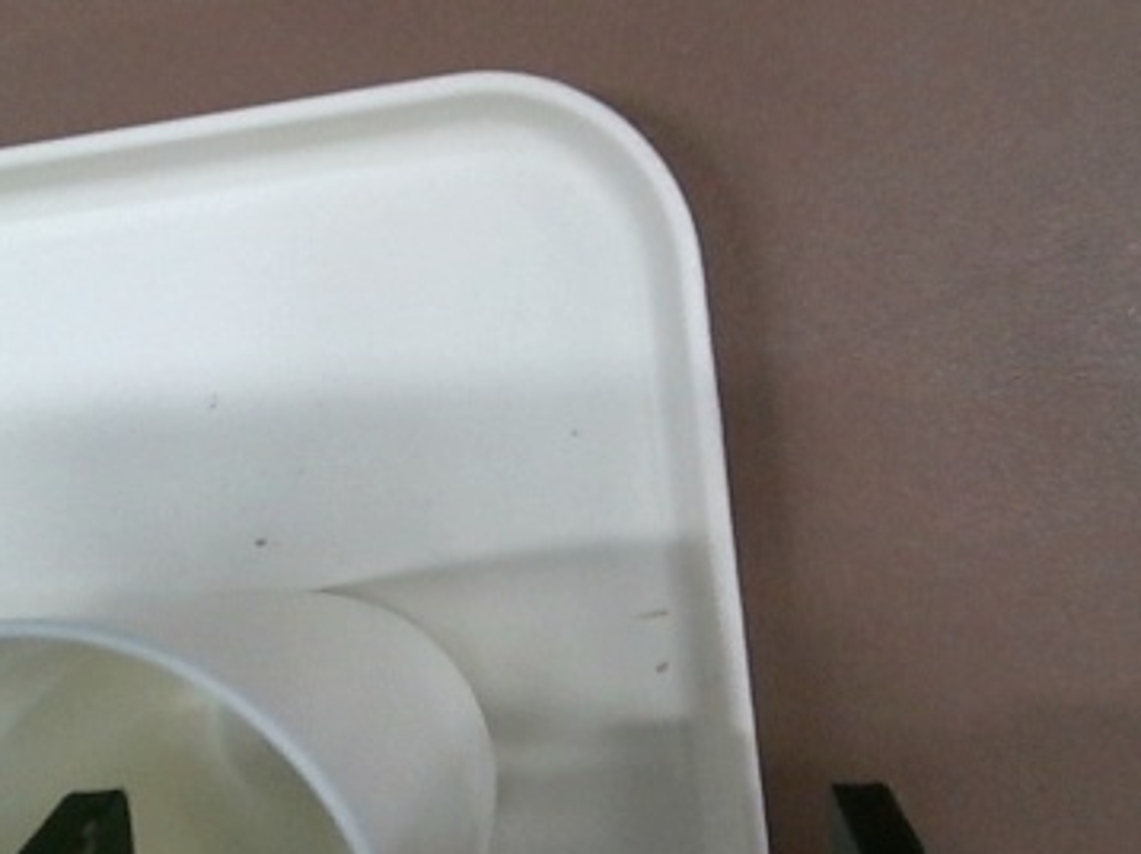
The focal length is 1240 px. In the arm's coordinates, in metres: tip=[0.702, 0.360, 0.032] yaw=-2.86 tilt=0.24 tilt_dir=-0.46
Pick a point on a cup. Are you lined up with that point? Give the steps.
Cup: at (291, 740)
Where the gripper would land: (477, 810)
Error right in the picture ≈ -0.011 m
Error up in the picture ≈ 0.018 m
Picture right, in the arm's axes = (cos(yaw), sin(yaw)) = (cos(-2.86), sin(-2.86)) = (-0.961, -0.278)
Picture up, in the arm's axes = (-sin(yaw), cos(yaw)) = (0.278, -0.961)
Move = error right × picture right + error up × picture up = -0.011 × (-0.961, -0.278) + 0.018 × (0.278, -0.961) = (0.016, -0.014) m
Target = tip + move = (0.702, 0.360) + (0.016, -0.014) = (0.718, 0.346) m
Length of the move = √(0.016² + (-0.014)²) = 0.021 m
Lined up (within 0.02 m)? 0.021 ≥ 0.02, so no
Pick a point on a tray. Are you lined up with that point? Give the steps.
Tray: at (371, 342)
Where the gripper would land: (477, 810)
Error right in the picture ≈ -0.025 m
Error up in the picture ≈ 0.065 m
Picture right, in the arm's axes = (cos(yaw), sin(yaw)) = (cos(-2.86), sin(-2.86)) = (-0.961, -0.278)
Picture up, in the arm's axes = (-sin(yaw), cos(yaw)) = (0.278, -0.961)
Move = error right × picture right + error up × picture up = -0.025 × (-0.961, -0.278) + 0.065 × (0.278, -0.961) = (0.042, -0.056) m
Target = tip + move = (0.702, 0.360) + (0.042, -0.056) = (0.744, 0.304) m
Length of the move = √(0.042² + (-0.056)²) = 0.070 m
Lined up (within 0.02 m)? 0.070 ≥ 0.02, so no
